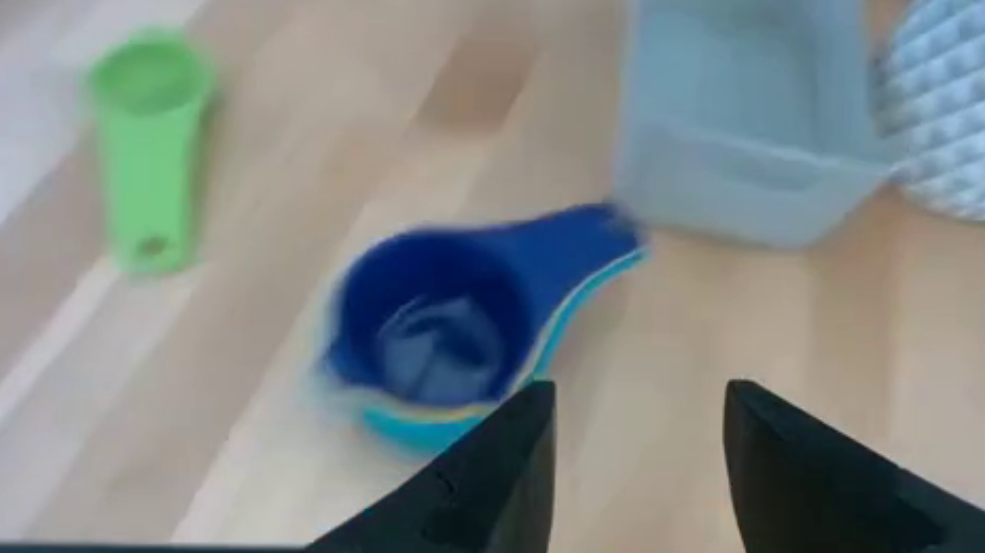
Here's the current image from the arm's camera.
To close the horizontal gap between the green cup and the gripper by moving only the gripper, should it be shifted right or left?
left

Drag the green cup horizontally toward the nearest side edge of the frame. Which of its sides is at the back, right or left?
right

